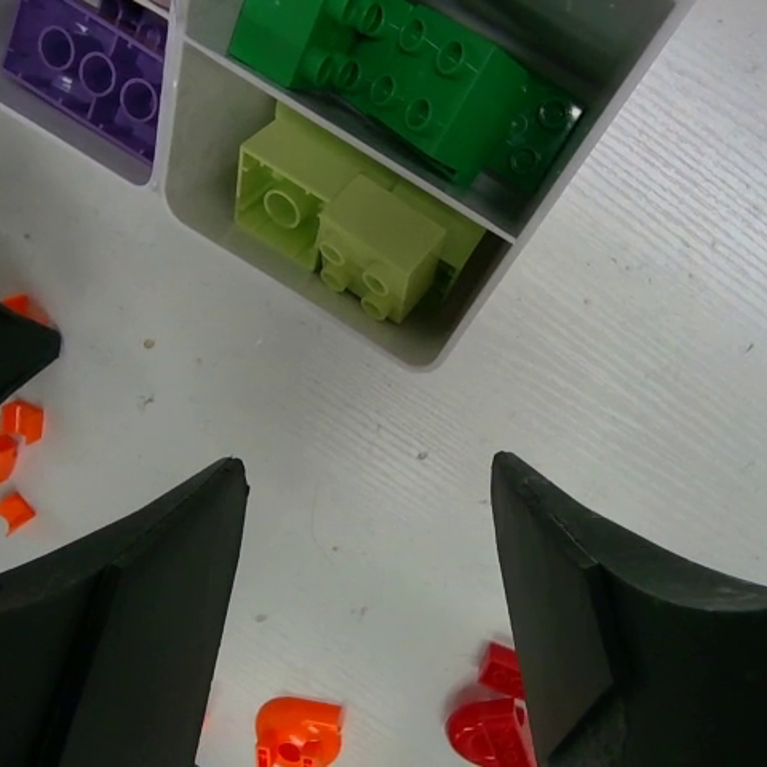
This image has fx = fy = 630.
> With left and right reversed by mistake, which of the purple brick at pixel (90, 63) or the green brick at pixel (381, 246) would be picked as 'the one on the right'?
the purple brick
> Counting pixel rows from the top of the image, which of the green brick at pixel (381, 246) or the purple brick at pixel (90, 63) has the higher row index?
the green brick
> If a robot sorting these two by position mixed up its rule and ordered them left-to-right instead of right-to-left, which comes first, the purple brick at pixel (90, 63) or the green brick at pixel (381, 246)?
the purple brick
